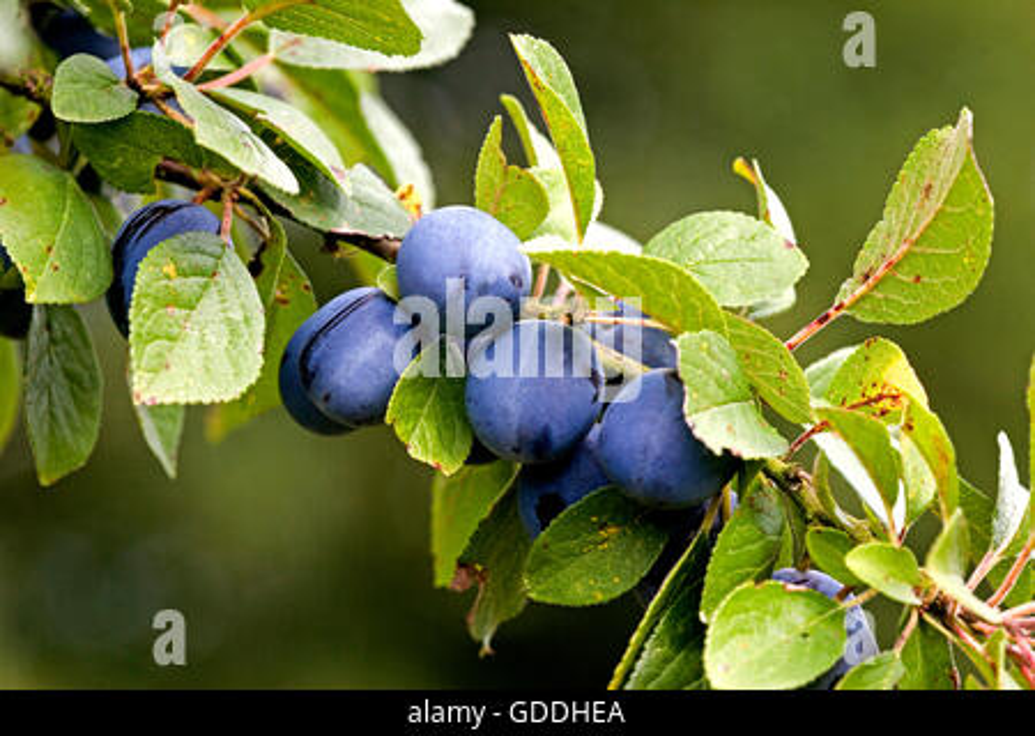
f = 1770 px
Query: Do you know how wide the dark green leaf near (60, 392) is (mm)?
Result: 16 mm
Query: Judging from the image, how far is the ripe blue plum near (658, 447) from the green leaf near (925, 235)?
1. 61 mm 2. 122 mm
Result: 1. 61 mm
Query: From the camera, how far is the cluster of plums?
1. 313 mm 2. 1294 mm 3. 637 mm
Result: 1. 313 mm
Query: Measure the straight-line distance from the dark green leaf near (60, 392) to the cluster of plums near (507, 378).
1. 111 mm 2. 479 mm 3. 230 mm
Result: 1. 111 mm
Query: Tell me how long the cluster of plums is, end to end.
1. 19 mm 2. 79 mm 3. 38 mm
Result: 2. 79 mm
